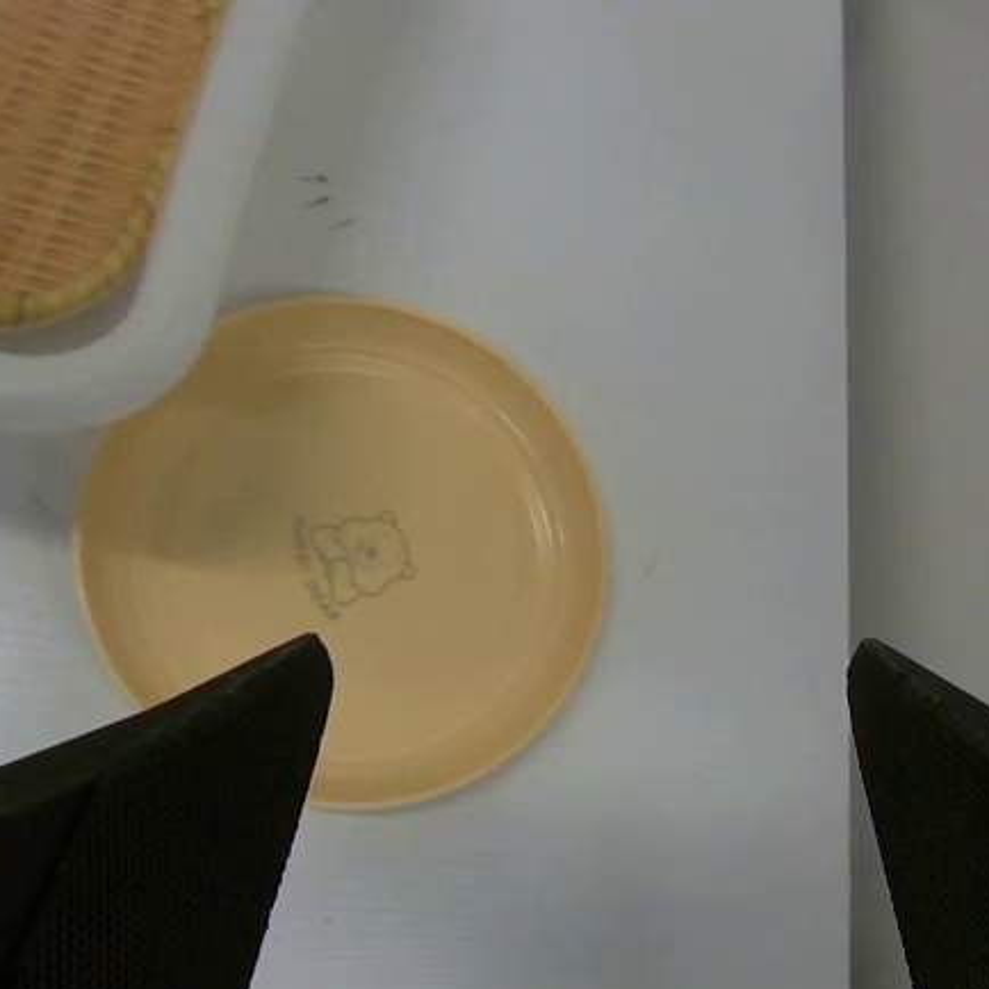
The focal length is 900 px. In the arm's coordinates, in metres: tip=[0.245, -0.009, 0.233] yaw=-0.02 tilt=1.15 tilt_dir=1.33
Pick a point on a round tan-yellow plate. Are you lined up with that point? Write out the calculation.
Round tan-yellow plate: at (352, 477)
Spot straight below the gripper: (362, 708)
Error right in the image ≈ -0.010 m
Error up in the image ≈ 0.092 m
Image right, in the arm's axes = (cos(yaw), sin(yaw)) = (cos(-0.02), sin(-0.02)) = (1.000, -0.020)
Image up, in the arm's axes = (-sin(yaw), cos(yaw)) = (0.020, 1.000)
Move = error right × image right + error up × image up = -0.010 × (1.000, -0.020) + 0.092 × (0.020, 1.000) = (-0.008, 0.092) m
Goal = tip + move = (0.245, -0.009) + (-0.008, 0.092) = (0.237, 0.083) m
Distance to move = √((-0.008)² + 0.092²) = 0.092 m
Lined up (within 0.02 m)? 0.092 ≥ 0.02, so no
